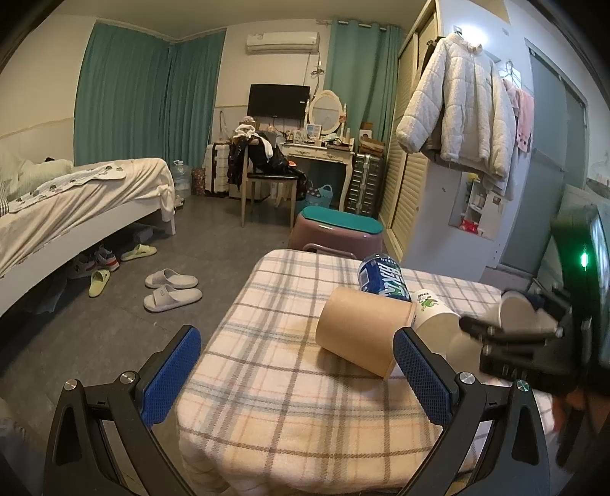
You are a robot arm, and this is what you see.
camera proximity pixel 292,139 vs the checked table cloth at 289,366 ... The checked table cloth at 289,366
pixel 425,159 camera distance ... 1188 millimeters
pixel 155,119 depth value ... 2525 millimeters
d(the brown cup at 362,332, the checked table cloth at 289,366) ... 89 millimeters
